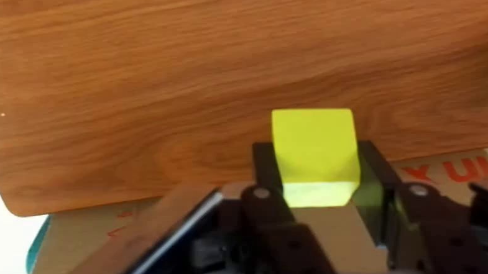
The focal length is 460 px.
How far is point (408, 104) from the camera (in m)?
0.349
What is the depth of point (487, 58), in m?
0.331
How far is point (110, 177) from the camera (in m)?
0.389
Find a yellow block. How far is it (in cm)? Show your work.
Position in the image: (314, 141)
Endpoints: (312, 109), (320, 206)
Size in the image = √((320 − 312)² + (206 − 109)²) = 97 px
Physical size ≈ 3.7 cm
Distance from the camera = focal length × physical size ÷ size in the image = 460 × 3.7 ÷ 97 = 17.5 cm
